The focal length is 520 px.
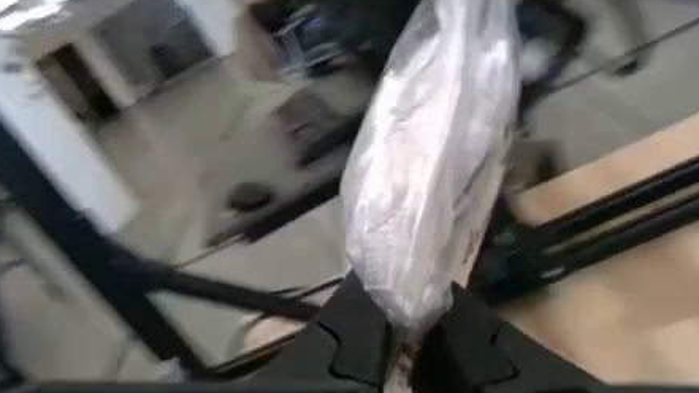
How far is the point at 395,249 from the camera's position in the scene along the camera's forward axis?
81 mm

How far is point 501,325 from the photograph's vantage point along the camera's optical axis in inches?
2.91

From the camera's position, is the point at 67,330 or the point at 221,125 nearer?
the point at 67,330

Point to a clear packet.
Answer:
(438,141)

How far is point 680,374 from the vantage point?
1.329 feet

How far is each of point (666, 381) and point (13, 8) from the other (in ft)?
18.063

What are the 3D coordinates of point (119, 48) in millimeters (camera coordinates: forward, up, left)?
(4932, 1442, 2234)

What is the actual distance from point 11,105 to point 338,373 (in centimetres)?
435.7

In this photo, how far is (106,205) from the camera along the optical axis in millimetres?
4121

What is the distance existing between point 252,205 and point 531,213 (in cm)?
48.0

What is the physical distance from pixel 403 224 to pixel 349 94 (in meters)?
0.951

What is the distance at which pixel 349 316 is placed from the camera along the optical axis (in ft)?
0.252

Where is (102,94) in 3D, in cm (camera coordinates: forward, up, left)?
(507.2, 102.2, 246.9)

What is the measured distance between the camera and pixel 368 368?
2.43 inches

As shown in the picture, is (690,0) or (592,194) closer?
(592,194)

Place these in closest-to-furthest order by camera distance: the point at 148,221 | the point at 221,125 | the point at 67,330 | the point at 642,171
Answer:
the point at 642,171
the point at 67,330
the point at 148,221
the point at 221,125

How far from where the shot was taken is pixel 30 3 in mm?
4526

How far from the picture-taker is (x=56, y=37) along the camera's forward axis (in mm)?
4697
